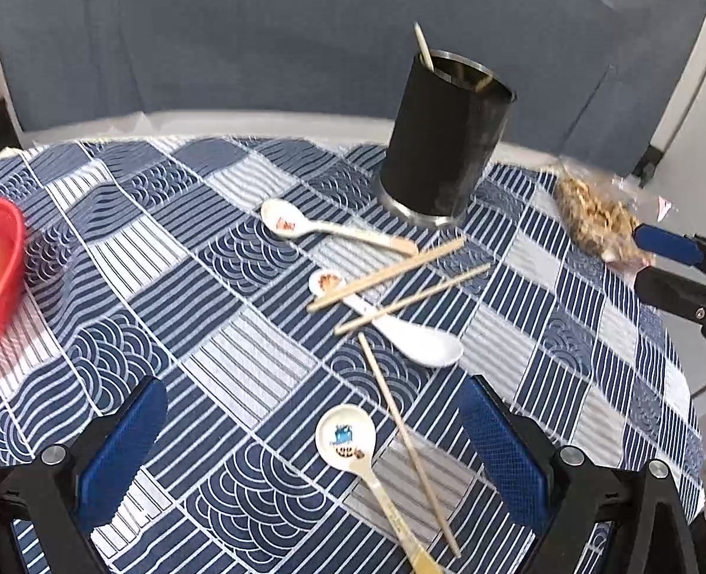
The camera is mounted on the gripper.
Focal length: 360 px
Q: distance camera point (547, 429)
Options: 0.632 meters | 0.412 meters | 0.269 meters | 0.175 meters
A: 0.269 meters
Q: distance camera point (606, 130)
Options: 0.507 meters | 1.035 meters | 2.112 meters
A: 0.507 meters
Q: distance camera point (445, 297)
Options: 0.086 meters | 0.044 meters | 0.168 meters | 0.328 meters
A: 0.328 meters
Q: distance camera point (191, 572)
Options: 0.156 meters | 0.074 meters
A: 0.156 meters
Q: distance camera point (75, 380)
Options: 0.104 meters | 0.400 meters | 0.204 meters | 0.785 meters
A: 0.204 meters
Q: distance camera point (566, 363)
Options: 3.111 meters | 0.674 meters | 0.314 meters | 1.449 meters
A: 0.314 meters
